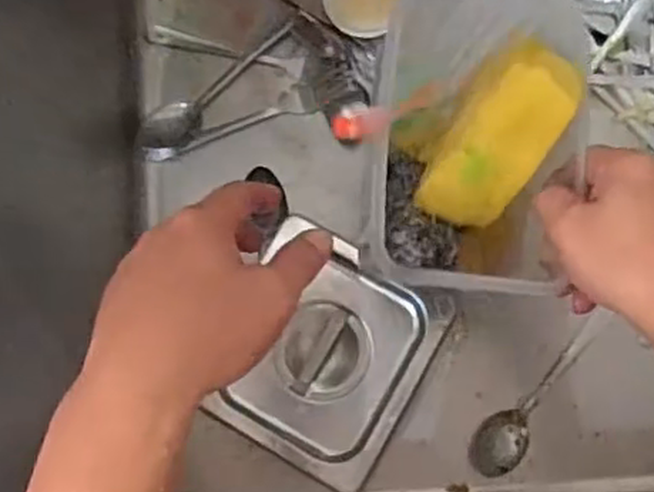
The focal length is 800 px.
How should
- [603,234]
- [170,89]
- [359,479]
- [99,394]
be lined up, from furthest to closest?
1. [170,89]
2. [359,479]
3. [603,234]
4. [99,394]

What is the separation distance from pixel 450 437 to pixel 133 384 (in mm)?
385

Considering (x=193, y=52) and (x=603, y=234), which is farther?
(x=193, y=52)

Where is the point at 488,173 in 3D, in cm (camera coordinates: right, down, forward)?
(9.3, -4.2, 45.6)

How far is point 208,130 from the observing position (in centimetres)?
69.2

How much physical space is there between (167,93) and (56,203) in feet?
0.525

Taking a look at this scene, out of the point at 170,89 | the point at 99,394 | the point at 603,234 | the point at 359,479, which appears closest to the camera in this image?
the point at 99,394

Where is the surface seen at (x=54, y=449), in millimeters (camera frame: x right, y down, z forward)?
(-107, 80, 317)

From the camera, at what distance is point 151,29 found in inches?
27.34

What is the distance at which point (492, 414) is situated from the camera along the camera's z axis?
2.115 ft

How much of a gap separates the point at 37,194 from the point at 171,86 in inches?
6.93

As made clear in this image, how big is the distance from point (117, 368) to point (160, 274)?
1.60 inches

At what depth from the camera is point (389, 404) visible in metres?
0.622

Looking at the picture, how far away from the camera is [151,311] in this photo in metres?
0.316

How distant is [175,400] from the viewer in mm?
318

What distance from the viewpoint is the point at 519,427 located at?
626 mm

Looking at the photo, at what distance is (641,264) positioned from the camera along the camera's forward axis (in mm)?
394

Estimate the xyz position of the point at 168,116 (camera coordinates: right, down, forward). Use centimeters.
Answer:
(-13.4, -11.0, 67.7)

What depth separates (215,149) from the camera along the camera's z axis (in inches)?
27.28

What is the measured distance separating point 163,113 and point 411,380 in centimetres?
30.3

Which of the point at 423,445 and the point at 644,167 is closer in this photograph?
the point at 644,167

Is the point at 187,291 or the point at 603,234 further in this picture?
the point at 603,234

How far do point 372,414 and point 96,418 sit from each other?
34.5 cm
